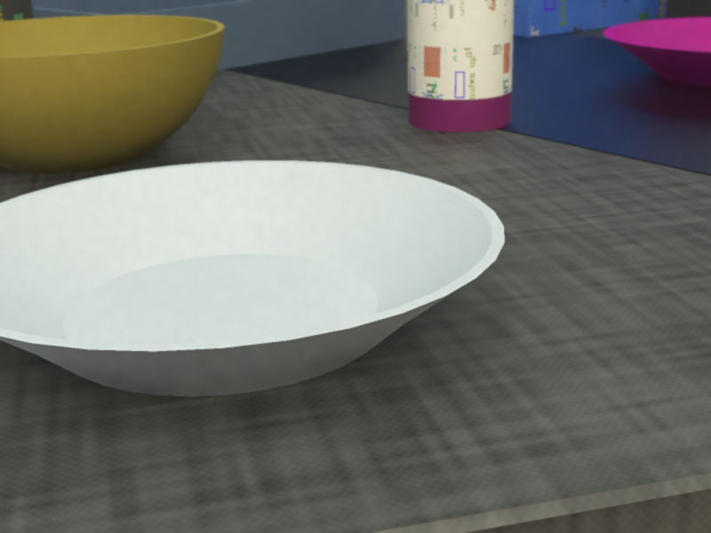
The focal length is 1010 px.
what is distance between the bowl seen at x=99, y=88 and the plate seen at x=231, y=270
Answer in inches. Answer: 4.9 inches
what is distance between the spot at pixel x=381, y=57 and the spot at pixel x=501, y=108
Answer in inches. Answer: 9.3 inches
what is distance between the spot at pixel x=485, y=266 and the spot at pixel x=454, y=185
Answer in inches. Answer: 6.2 inches
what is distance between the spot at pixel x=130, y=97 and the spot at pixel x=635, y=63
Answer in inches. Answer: 14.6 inches
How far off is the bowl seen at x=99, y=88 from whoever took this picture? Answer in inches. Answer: 14.7 inches
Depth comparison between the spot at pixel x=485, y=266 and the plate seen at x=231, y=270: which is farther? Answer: the plate seen at x=231, y=270
